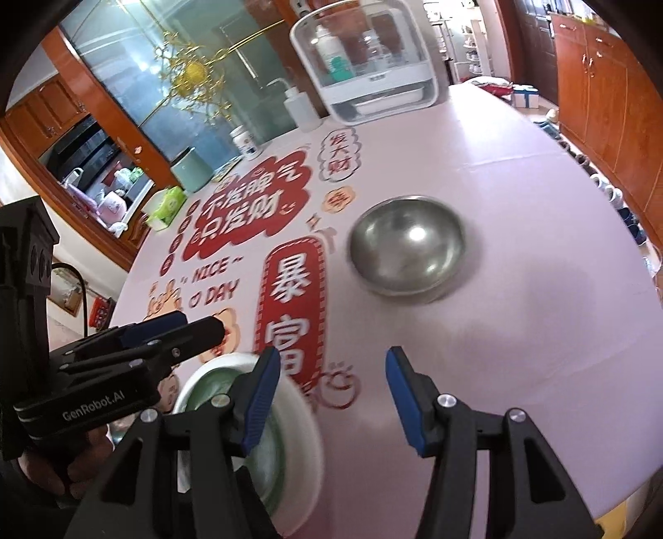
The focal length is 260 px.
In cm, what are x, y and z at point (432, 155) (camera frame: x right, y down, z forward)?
(15.9, -20.8, 34.3)

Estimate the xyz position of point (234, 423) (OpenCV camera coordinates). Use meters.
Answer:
(-0.032, 0.045, 0.070)

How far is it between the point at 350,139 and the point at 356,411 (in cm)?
48.7

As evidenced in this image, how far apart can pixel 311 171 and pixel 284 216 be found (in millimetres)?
119

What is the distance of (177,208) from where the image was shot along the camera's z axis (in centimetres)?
67.6

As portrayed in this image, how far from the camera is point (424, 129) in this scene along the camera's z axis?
0.392 m

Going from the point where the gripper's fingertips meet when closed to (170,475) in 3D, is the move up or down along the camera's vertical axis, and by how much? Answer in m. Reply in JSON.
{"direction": "down", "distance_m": 0.023}

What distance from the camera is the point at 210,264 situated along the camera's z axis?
16.71 inches

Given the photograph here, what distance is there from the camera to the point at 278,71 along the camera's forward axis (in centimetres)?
50.6

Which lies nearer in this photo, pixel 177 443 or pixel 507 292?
pixel 177 443

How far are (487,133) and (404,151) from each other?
163 mm

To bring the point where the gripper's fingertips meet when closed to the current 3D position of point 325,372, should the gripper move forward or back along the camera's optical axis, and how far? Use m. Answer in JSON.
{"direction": "forward", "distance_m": 0.111}

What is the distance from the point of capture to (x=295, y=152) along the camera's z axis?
52.6cm

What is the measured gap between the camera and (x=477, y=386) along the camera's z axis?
17.7 centimetres

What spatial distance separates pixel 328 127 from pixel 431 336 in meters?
0.555

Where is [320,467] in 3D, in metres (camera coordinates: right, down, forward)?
(-0.011, 0.153, 0.175)

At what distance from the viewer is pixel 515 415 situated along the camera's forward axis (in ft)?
0.203

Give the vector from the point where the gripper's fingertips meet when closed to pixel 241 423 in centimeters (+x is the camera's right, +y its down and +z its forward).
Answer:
(-3.1, 0.8, -6.0)

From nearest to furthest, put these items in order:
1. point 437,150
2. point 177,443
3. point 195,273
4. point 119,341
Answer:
point 177,443, point 119,341, point 437,150, point 195,273

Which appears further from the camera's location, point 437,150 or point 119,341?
point 437,150

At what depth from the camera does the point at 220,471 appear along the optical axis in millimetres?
47

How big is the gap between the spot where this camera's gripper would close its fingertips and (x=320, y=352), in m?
0.129

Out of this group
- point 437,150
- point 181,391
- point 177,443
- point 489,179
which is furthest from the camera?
point 437,150

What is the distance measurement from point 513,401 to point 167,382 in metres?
0.451

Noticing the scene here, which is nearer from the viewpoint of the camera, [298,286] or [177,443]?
[177,443]

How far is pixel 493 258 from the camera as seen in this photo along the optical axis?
225 mm

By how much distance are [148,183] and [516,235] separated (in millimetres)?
2083
